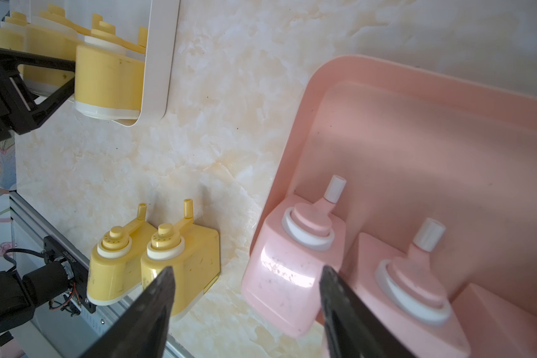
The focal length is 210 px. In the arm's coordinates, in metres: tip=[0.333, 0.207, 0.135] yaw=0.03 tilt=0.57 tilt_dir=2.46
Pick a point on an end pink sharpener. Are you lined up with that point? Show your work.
End pink sharpener: at (292, 258)
Where the gripper would land: (279, 239)
Error right in the picture ≈ 0.009 m
Error up in the picture ≈ -0.009 m
Picture right, in the arm's axes = (cos(yaw), sin(yaw)) = (cos(0.03), sin(0.03)) = (1.000, 0.030)
Picture up, in the arm's axes = (-sin(yaw), cos(yaw)) = (-0.030, 1.000)
Move = error right · picture right + error up · picture up = 0.009 · (1.000, 0.030) + (-0.009) · (-0.030, 1.000) = (0.009, -0.009) m
New position = tip + move = (0.333, 0.207) + (0.009, -0.009) = (0.342, 0.198) m
Length of the move = √(0.009² + (-0.009)²) = 0.013 m
Lined up (within 0.02 m)? 0.013 < 0.02, so yes
